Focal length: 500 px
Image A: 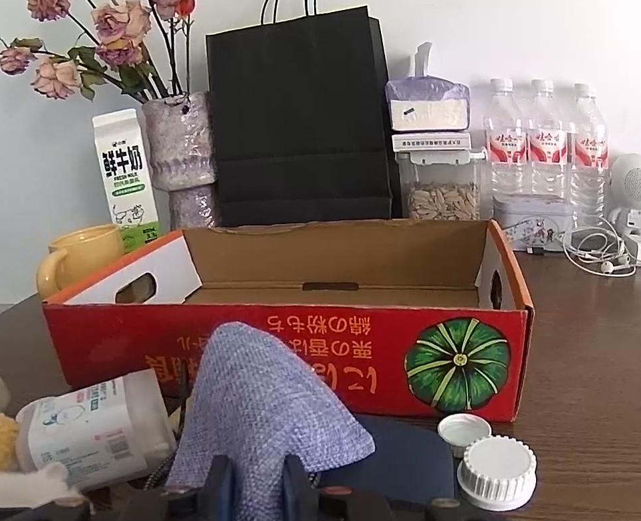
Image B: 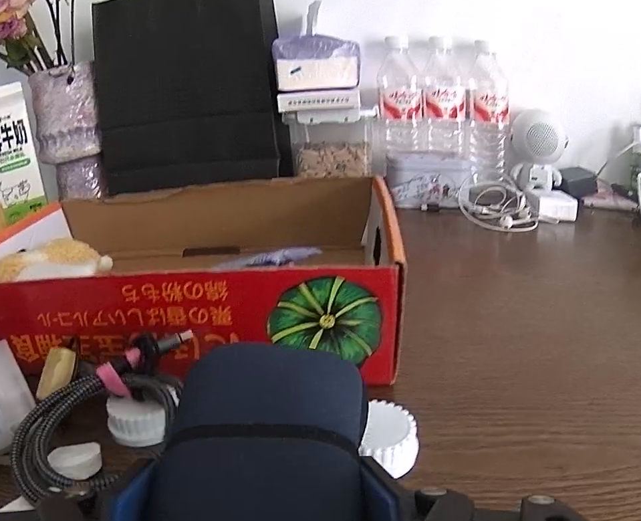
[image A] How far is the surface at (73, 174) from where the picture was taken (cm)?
93.4

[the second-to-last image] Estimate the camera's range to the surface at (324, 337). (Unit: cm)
27.5

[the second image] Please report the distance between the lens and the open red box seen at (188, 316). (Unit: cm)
25.5

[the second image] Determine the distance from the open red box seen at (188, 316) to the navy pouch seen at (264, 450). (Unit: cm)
14.9

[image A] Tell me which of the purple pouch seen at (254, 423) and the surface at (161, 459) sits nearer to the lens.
purple pouch seen at (254, 423)

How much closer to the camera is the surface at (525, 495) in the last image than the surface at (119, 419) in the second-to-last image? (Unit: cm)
3.3

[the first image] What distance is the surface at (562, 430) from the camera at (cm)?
25.4

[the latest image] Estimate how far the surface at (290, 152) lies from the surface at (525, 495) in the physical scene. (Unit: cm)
53.7

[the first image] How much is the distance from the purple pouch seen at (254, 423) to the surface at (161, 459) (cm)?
11.9

